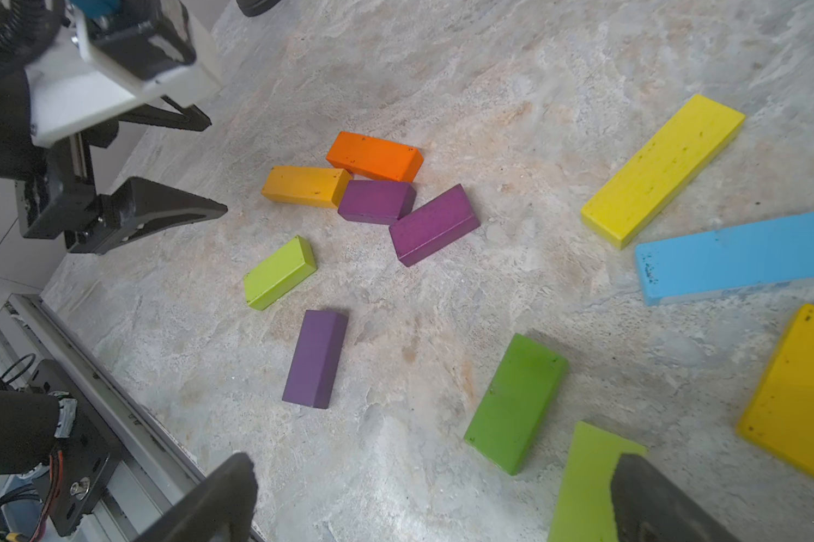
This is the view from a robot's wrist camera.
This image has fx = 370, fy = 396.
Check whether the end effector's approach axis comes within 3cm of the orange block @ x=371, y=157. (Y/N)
N
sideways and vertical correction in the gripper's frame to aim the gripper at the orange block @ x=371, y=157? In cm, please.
Left by 5cm, up by 2cm
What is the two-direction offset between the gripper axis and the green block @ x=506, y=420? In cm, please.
Right by 4cm, down by 7cm
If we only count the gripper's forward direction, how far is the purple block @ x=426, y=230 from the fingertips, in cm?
17cm
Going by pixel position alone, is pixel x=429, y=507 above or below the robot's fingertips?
Below
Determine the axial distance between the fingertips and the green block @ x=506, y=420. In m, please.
0.07m
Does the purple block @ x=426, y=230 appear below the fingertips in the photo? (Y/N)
N
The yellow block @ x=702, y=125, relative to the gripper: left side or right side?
Right
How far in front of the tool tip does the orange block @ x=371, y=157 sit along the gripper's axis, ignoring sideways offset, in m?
0.25m
